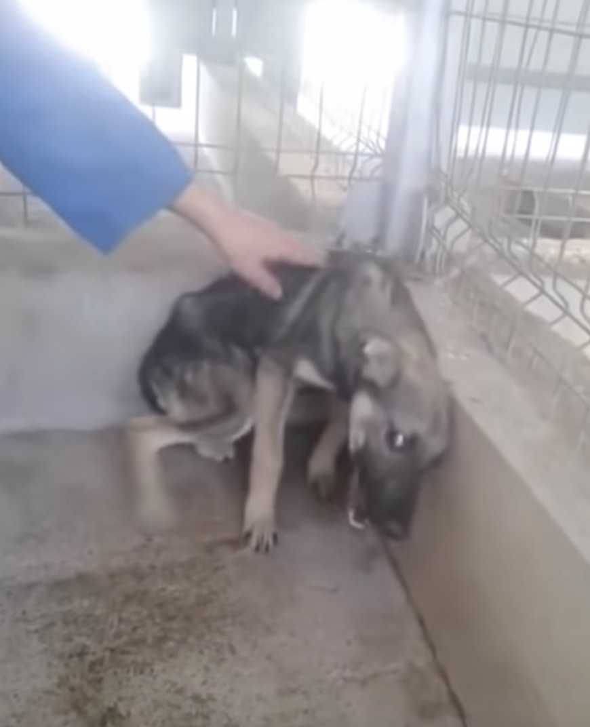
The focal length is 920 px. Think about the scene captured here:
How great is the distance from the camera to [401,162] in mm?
1757

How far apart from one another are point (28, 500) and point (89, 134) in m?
0.78

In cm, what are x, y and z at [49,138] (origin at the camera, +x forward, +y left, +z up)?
(102, 27, 25)

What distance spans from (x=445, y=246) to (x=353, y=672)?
31.3 inches

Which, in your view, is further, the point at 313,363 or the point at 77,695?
the point at 313,363

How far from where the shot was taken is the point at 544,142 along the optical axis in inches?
92.7

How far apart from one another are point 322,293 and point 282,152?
1.48 feet

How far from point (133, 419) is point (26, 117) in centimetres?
86

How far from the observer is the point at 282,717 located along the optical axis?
1.22 meters

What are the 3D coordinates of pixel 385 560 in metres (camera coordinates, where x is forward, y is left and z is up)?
(1.54, -0.15, -0.33)

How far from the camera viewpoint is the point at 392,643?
1.37 meters

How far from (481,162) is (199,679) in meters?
0.98

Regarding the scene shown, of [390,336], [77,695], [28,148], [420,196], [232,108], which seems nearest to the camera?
[28,148]

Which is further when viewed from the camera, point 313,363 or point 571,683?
point 313,363

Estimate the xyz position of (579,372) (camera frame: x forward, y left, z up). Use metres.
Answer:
(1.30, -0.40, -0.01)

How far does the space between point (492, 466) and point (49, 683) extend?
665 mm

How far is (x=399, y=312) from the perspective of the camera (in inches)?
60.7

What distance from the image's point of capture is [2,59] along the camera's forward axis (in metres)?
0.95

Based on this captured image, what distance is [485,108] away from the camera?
1.58 m

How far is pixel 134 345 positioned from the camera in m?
1.79

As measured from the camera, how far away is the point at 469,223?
159cm

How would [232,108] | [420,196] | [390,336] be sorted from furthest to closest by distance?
[232,108] > [420,196] > [390,336]

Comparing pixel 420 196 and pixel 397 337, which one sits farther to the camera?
pixel 420 196
